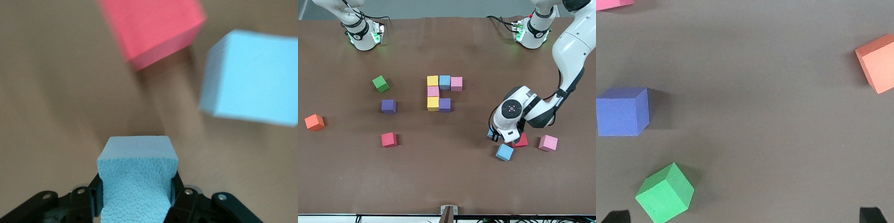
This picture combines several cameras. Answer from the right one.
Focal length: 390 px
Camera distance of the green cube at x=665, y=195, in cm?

59.4

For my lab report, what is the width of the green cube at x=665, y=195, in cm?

8.3

